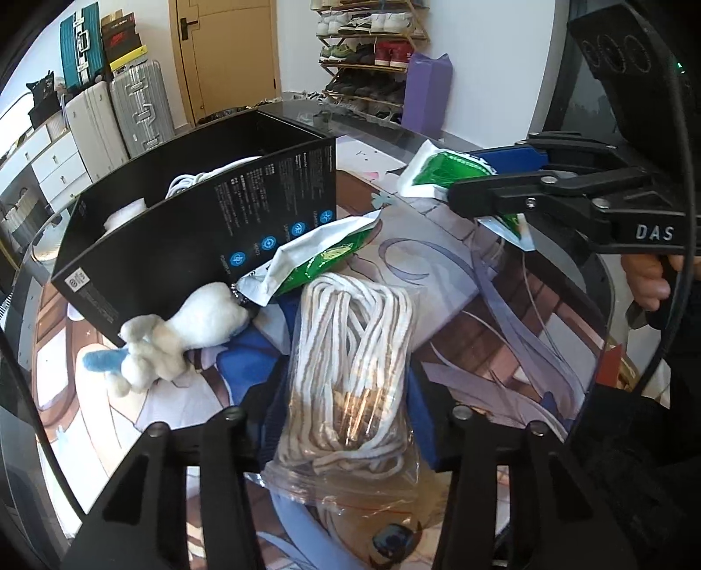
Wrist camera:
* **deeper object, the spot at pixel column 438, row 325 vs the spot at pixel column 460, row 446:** spot at pixel column 438, row 325
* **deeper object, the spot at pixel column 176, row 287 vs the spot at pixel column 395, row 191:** spot at pixel column 395, row 191
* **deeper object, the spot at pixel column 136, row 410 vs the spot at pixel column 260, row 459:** spot at pixel column 136, row 410
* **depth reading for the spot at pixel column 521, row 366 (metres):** 0.131
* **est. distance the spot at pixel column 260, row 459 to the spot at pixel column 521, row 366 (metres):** 0.144
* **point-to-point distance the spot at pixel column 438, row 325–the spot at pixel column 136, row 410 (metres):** 0.185
